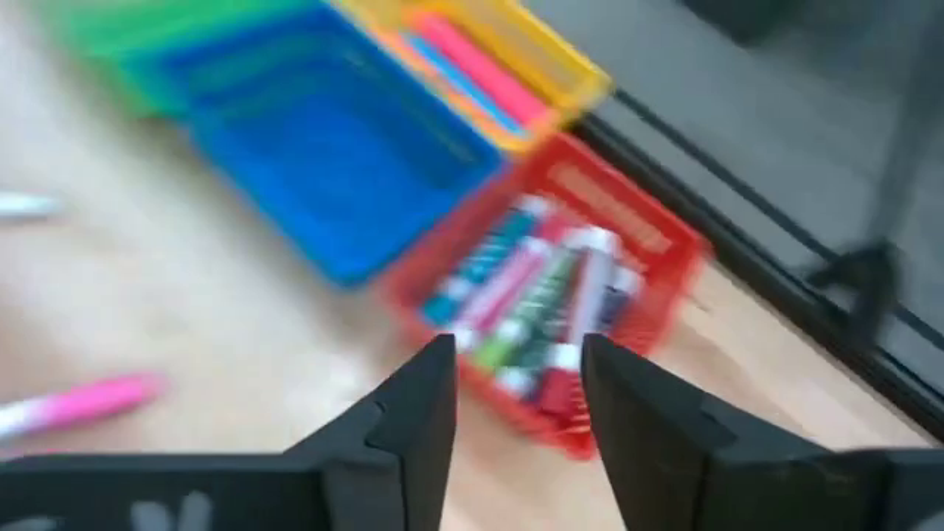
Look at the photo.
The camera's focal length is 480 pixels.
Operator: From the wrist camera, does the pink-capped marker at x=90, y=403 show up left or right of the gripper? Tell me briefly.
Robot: Going by the photo, left.
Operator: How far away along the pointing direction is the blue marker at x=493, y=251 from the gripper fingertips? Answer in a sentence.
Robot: I'd say 163 millimeters.
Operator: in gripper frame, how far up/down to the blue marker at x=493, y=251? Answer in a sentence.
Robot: In the end effector's frame, the vertical correction needed to align with the blue marker at x=493, y=251 is 31 millimeters down.
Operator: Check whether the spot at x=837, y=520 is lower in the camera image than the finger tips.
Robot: Yes.
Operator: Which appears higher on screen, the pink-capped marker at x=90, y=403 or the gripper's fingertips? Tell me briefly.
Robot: In the 2D image, the gripper's fingertips appear higher than the pink-capped marker at x=90, y=403.
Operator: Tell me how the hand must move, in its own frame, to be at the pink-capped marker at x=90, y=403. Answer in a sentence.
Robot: It's 169 millimeters left, 65 millimeters down and 67 millimeters forward.
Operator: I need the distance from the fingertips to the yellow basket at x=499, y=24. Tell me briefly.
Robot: roughly 305 millimeters
